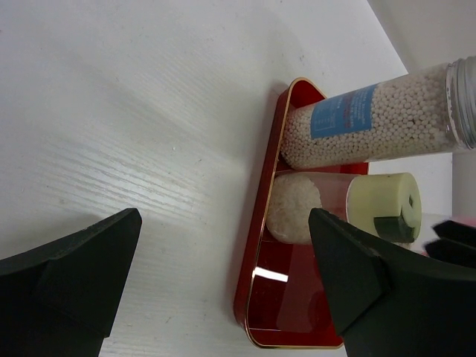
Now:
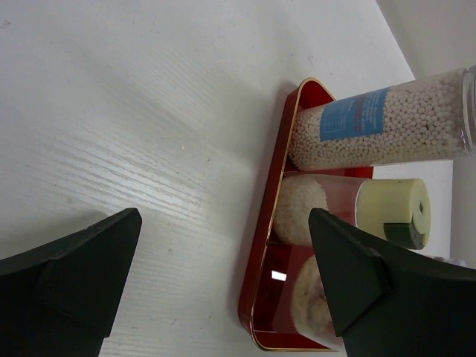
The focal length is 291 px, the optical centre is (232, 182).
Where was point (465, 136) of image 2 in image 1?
[451, 129]
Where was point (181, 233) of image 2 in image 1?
[174, 233]
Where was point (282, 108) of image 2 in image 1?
[274, 108]
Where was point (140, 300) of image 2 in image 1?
[134, 299]
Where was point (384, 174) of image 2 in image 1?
[380, 169]
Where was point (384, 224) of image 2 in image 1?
[375, 219]
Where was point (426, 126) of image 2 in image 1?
[412, 120]
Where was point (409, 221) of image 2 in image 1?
[398, 214]
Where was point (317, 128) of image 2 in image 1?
[308, 126]
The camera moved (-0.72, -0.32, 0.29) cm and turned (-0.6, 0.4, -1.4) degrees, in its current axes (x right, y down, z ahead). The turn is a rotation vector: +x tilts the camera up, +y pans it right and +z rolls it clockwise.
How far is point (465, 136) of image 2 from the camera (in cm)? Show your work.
Same point in image 1: (451, 129)
Lens distortion: small
Corrected for the turn = (451, 129) rotated by (0.6, -0.4, 1.4) degrees = (449, 131)
Disparity in x = 449 - 465 = -16 px
Pixels from centre = 449 - 232 = 217 px
Depth = (focal length * move right - pixels from centre * move ahead) / disparity = (291 * (-0.72) - 217 * 0.29) / (-16) = (-209.52 - 62.93) / (-16) = -272.45 / (-16) = 17.0 cm
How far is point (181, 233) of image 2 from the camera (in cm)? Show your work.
Same point in image 1: (174, 233)
Lens distortion: small
Corrected for the turn = (174, 233) rotated by (0.6, -0.4, 1.4) degrees = (171, 228)
Disparity in x = 171 - 181 = -10 px
Pixels from centre = 171 - 232 = -61 px
Depth = (focal length * move right - pixels from centre * move ahead) / disparity = (291 * (-0.72) - (-61) * 0.29) / (-10) = (-209.52 - (-17.69)) / (-10) = -191.83 / (-10) = 19.2 cm
